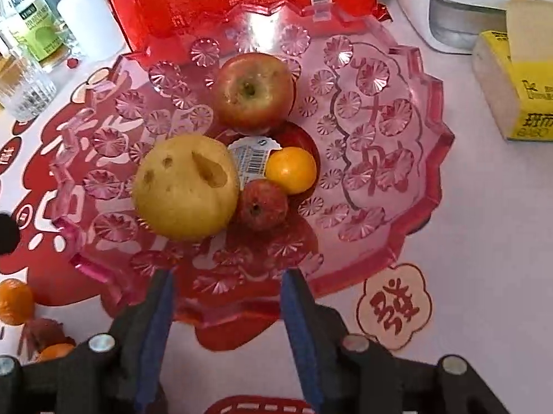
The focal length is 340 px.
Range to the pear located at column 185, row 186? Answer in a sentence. It's about 192 millimeters away.
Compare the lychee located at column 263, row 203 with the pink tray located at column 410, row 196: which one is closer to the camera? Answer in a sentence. The pink tray is nearer.
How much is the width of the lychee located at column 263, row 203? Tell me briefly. Looks like 32 millimeters.
